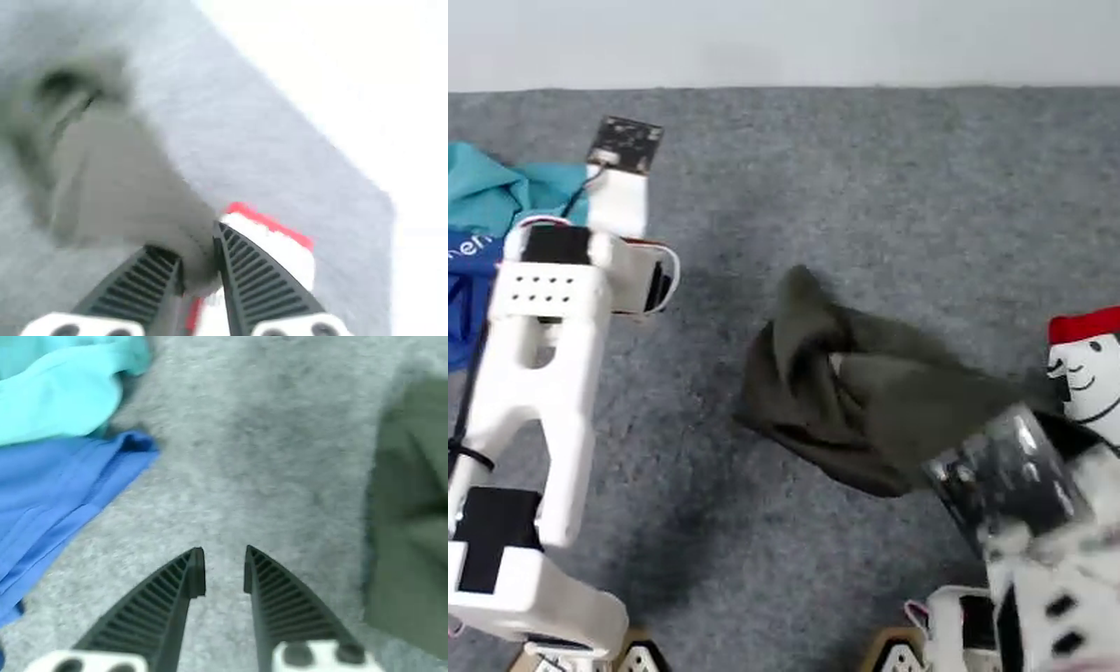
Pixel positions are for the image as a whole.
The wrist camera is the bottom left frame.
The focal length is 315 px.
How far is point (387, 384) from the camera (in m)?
0.193
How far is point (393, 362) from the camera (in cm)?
19.2
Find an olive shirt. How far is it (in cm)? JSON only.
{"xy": [413, 512], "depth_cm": 18.8}
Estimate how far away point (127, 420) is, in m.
0.201
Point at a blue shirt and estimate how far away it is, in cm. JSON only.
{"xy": [49, 505], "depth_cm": 17.6}
